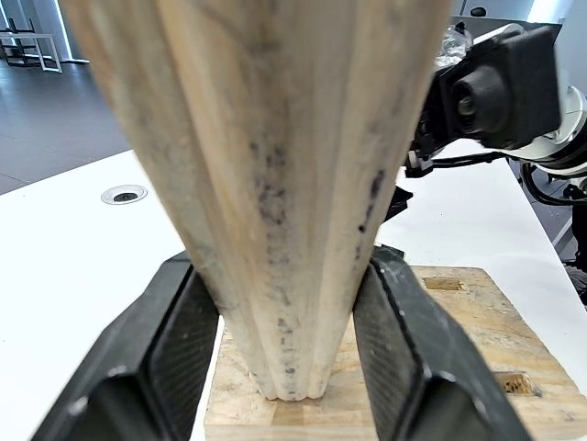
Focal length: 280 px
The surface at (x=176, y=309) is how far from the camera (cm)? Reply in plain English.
The camera sees the surface at (x=176, y=309) at a depth of 6.2 centimetres.
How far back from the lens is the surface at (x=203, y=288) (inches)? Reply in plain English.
Measured from the camera, the surface at (x=203, y=288) is 2.8 inches away.
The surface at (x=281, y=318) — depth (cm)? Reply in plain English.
From where the picture was taken, the surface at (x=281, y=318) is about 8.0 centimetres away.
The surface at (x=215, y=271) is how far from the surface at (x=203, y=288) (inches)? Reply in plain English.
The estimated distance from the surface at (x=215, y=271) to the surface at (x=203, y=288) is 0.3 inches.
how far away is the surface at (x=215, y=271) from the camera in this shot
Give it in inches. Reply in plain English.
In camera coordinates, the surface at (x=215, y=271) has a depth of 2.7 inches.
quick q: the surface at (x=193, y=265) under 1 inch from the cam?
No.
